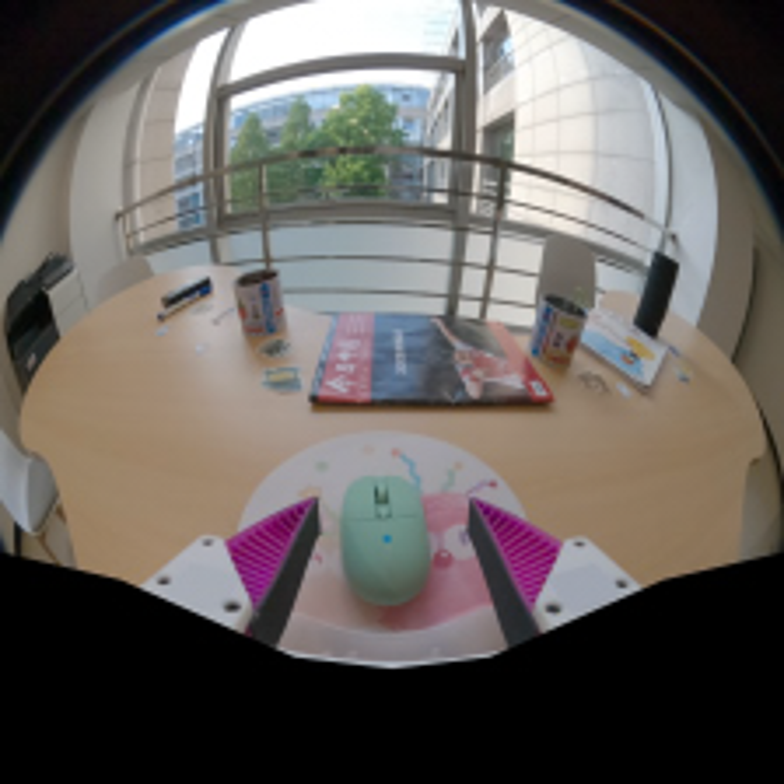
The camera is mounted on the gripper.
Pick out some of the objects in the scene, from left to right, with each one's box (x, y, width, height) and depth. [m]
- printed tin can: [234, 270, 53, 66]; 0.397 m
- round pink mouse pad: [238, 430, 287, 235]; 0.155 m
- magazine: [312, 315, 241, 91]; 0.378 m
- green computer mouse: [340, 476, 90, 130]; 0.181 m
- printed tin can: [528, 294, 60, 74]; 0.361 m
- white chair: [536, 234, 59, 74]; 1.149 m
- magazine: [581, 308, 87, 80]; 0.468 m

